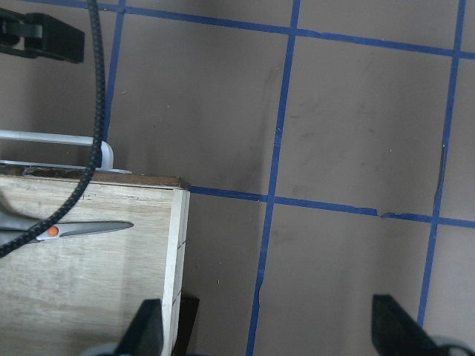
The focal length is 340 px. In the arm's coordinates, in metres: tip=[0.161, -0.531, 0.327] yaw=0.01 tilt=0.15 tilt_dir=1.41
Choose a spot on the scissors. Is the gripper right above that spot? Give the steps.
Scissors: pixel (13, 224)
Going straight down, the gripper lands at: (244, 229)
Error right in the picture ≈ -0.245 m
Error up in the picture ≈ 0.024 m
Picture right, in the arm's axes = (cos(yaw), sin(yaw)) = (cos(0.01), sin(0.01)) = (1.000, 0.010)
Picture up, in the arm's axes = (-sin(yaw), cos(yaw)) = (-0.010, 1.000)
Move = error right × picture right + error up × picture up = -0.245 × (1.000, 0.010) + 0.024 × (-0.010, 1.000) = (-0.245, 0.022) m
Goal = tip + move = (0.161, -0.531) + (-0.245, 0.022) = (-0.084, -0.509) m
Distance to move = √((-0.245)² + 0.022²) = 0.246 m
Lined up (within 0.02 m)? 0.246 ≥ 0.02, so no
